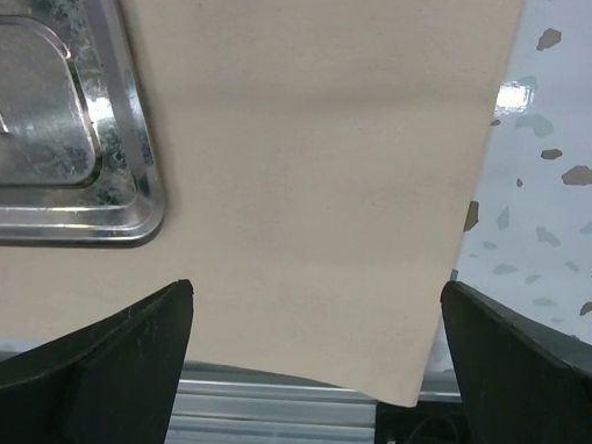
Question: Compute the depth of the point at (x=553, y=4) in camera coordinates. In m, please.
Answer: It's 0.198 m away.

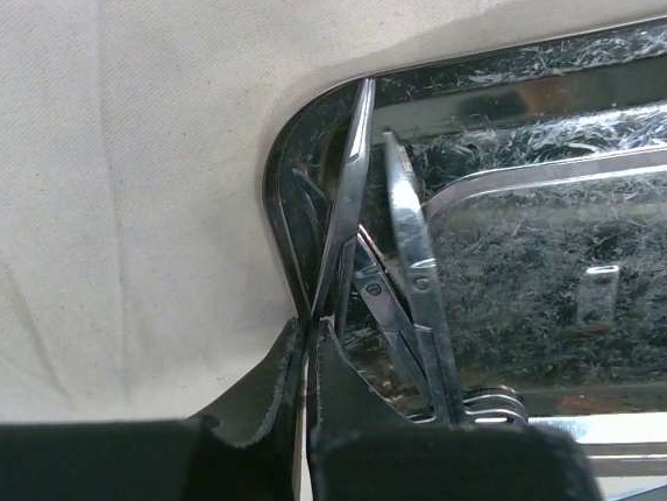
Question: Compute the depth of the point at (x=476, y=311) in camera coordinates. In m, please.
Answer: It's 0.143 m away.

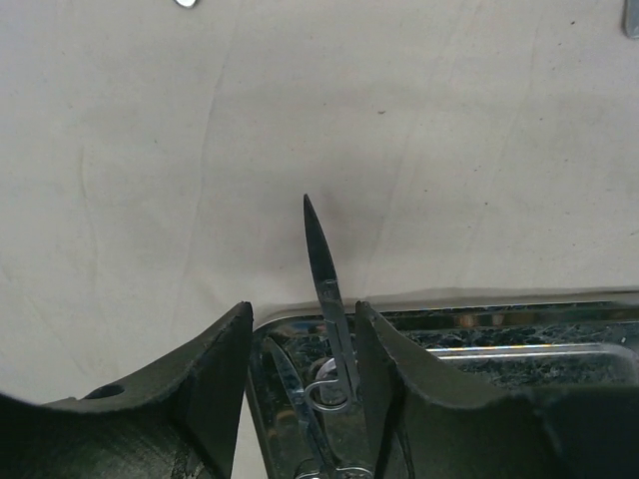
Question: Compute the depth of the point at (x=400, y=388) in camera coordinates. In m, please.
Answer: It's 0.071 m away.

